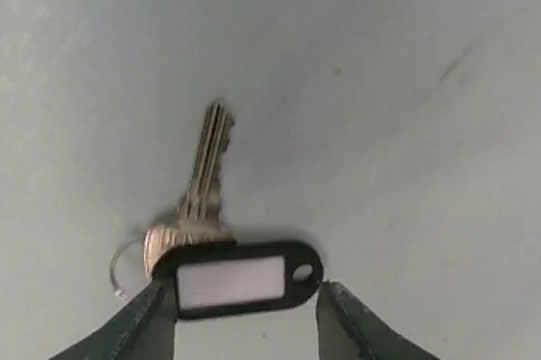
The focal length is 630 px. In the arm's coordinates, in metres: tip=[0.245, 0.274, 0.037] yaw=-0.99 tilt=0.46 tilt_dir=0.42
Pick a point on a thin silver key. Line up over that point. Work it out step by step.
Thin silver key: at (199, 216)
Going straight down, the gripper lands at: (239, 245)
Offset right in the picture ≈ -0.011 m
Offset up in the picture ≈ 0.007 m
Picture right, in the arm's axes = (cos(yaw), sin(yaw)) = (cos(-0.99), sin(-0.99)) = (0.549, -0.836)
Picture up, in the arm's axes = (-sin(yaw), cos(yaw)) = (0.836, 0.549)
Move = offset right × picture right + offset up × picture up = -0.011 × (0.549, -0.836) + 0.007 × (0.836, 0.549) = (0.000, 0.013) m
Target = tip + move = (0.245, 0.274) + (0.000, 0.013) = (0.245, 0.287) m
Length of the move = √(0.000² + 0.013²) = 0.013 m
Already lined up (within 0.02 m)? 0.013 < 0.02, so yes
